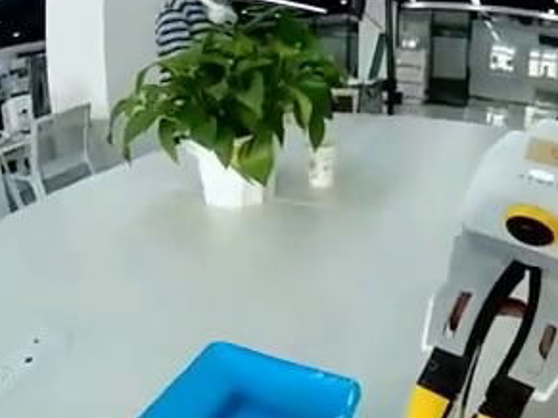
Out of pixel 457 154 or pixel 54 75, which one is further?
pixel 54 75

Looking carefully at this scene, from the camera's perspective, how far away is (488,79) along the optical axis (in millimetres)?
5210

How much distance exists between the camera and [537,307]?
16.5 centimetres

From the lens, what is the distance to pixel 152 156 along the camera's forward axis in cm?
122.8

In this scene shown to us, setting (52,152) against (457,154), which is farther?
(52,152)

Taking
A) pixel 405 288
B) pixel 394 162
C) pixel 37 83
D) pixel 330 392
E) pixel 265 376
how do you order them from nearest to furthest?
1. pixel 330 392
2. pixel 265 376
3. pixel 405 288
4. pixel 394 162
5. pixel 37 83

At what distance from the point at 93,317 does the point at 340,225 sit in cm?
38.0

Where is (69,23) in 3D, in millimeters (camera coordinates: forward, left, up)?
(2904, 1867, 1599)

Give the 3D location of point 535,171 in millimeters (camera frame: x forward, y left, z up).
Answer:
(134, -98, 17)

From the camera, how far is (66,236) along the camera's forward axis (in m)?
0.676

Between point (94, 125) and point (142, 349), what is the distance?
2.960 meters

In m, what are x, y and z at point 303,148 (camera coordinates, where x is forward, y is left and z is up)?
(1.149, -0.068, 0.172)

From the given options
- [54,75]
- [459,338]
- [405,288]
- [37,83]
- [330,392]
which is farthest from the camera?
[37,83]

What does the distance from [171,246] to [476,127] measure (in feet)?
4.441

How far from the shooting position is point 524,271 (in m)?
0.188

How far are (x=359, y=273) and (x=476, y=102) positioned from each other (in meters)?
5.907

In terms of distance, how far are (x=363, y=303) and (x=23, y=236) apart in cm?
67.8

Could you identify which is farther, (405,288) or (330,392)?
(405,288)

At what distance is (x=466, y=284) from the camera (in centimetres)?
19.2

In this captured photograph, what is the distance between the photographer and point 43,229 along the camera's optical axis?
72.8 cm

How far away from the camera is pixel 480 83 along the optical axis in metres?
5.287

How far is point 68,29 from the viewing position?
9.617ft

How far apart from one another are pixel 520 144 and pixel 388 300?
30.2 cm
